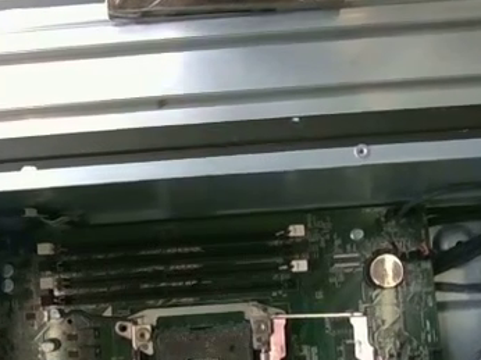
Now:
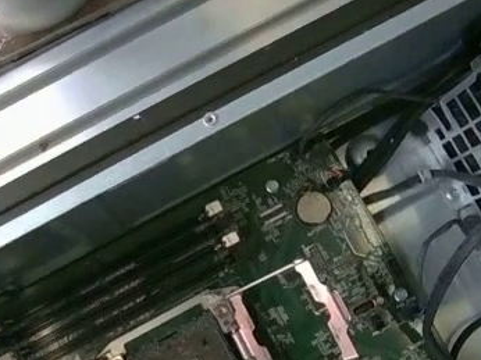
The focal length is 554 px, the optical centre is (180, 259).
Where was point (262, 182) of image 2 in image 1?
[348, 227]
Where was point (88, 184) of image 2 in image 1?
[222, 160]
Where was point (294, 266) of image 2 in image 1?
[349, 316]
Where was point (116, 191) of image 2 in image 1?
[229, 176]
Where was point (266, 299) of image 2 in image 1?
[305, 335]
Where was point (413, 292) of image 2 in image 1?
out of view
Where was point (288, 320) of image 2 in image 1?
out of view
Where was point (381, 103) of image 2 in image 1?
out of view
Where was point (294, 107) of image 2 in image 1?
[421, 172]
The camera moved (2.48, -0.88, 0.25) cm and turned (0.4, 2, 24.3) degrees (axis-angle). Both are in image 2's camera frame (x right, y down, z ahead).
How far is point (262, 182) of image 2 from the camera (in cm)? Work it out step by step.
Same point in image 1: (348, 227)
Lens distortion: small
Without the rotation = (348, 227) rotated by (-0.4, -2, -24.3) degrees = (301, 169)
Shift in x = 301 - 262 = 39 px
Pixels from centre = 301 - 180 = 121 px
Depth = (focal length * move right - pixels from centre * move ahead) / shift = (554 * 2.48 - 121 * 0.25) / 39 = (1373.92 - 30.25) / 39 = 1343.67 / 39 = 34.5 cm
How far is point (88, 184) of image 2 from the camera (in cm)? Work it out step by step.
Same point in image 1: (222, 160)
Lens distortion: small
Without the rotation = (222, 160) rotated by (-0.4, -2, -24.3) degrees = (160, 159)
Shift in x = 160 - 88 = 72 px
Pixels from centre = 160 - 180 = -20 px
Depth = (focal length * move right - pixels from centre * move ahead) / shift = (554 * 2.48 - (-20) * 0.25) / 72 = (1373.92 - (-5)) / 72 = 1378.92 / 72 = 19.2 cm
